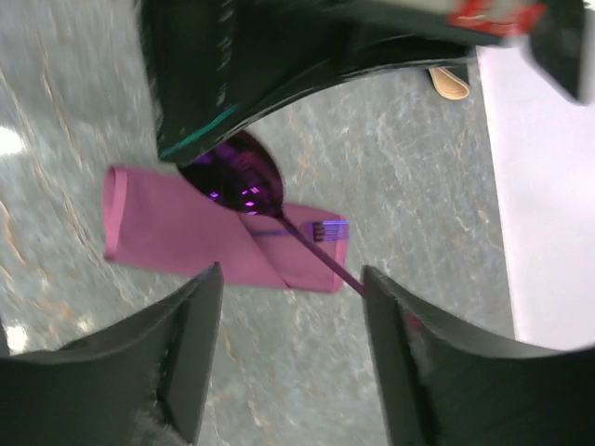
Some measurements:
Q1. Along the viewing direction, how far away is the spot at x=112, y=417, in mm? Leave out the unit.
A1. 62

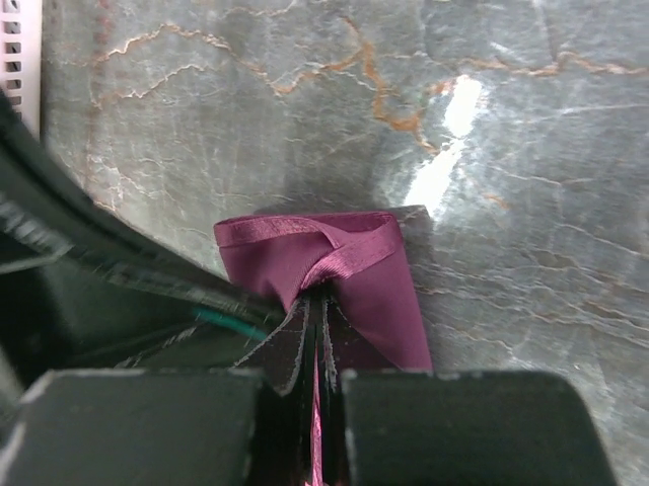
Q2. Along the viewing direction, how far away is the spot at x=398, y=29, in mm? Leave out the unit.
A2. 113

